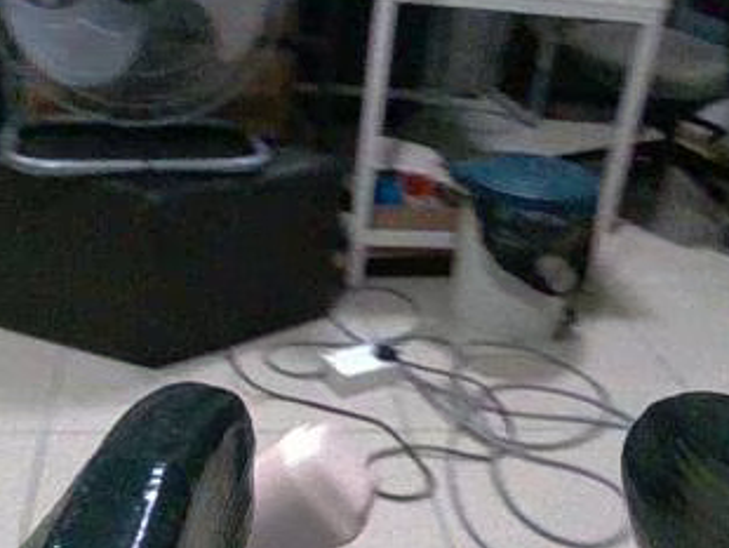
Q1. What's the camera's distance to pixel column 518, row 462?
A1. approx. 131.4 centimetres

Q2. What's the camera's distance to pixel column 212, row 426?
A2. approx. 8.6 centimetres

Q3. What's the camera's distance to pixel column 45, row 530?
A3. approx. 7.1 centimetres

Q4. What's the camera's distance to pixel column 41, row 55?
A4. approx. 133.2 centimetres

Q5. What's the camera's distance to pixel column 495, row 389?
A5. approx. 147.1 centimetres

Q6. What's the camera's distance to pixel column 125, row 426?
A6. approx. 8.8 centimetres

